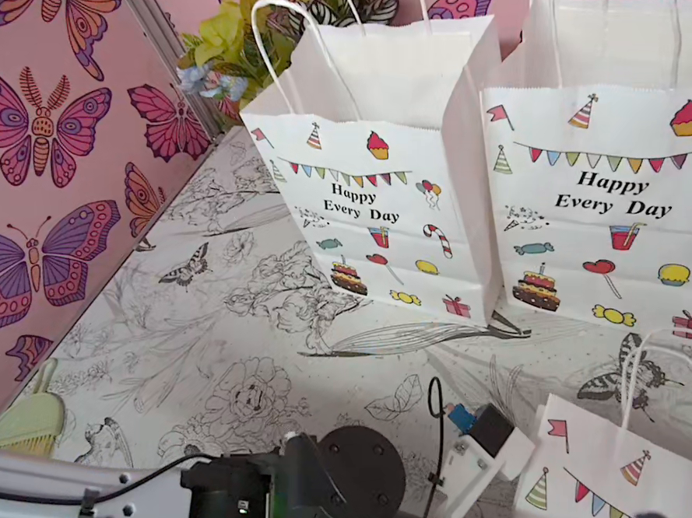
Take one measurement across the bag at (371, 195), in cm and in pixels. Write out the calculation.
Physical size ≈ 29.0 cm
Endpoints: (363, 296), (385, 26)
Size in pixels = √((385 − 363)² + (296 − 26)²) = 271 px
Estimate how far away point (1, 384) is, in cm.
79.8
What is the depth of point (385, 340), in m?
0.615
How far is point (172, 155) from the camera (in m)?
1.004
